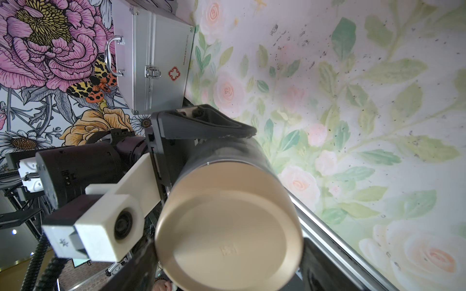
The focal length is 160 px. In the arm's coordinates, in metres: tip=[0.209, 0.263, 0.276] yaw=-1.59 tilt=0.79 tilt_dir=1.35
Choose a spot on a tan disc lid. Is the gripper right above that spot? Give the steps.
Tan disc lid: at (228, 235)
Spot straight below the gripper: (229, 245)
Offset right in the picture ~ 0.005 m
Offset up in the picture ~ 0.014 m
Picture right, in the arm's axes = (cos(yaw), sin(yaw)) = (cos(-1.59), sin(-1.59)) = (-0.019, -1.000)
Picture up, in the arm's axes = (-sin(yaw), cos(yaw)) = (1.000, -0.019)
Move = offset right * picture right + offset up * picture up = 0.005 * (-0.019, -1.000) + 0.014 * (1.000, -0.019) = (0.014, -0.005) m
Goal = tip + move = (0.209, 0.263) + (0.014, -0.005) = (0.223, 0.258) m
Length of the move = sqrt(0.014**2 + (-0.005)**2) = 0.015 m
Lined up (within 0.02 m)? 0.015 < 0.02, so yes
